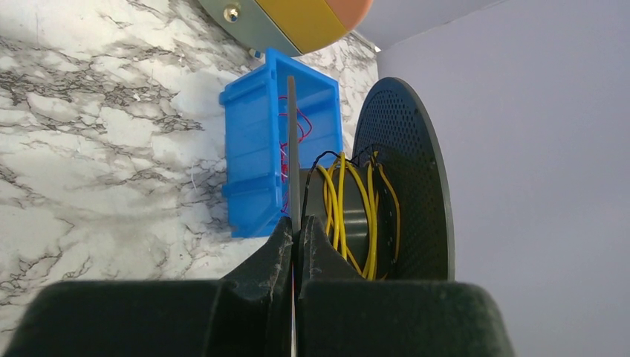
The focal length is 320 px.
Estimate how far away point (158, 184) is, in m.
0.39
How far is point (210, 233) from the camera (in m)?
0.43
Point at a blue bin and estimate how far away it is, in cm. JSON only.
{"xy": [255, 189], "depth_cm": 40.4}
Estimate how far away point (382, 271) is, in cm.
17.6
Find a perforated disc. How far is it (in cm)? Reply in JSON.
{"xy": [394, 128], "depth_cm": 17.8}
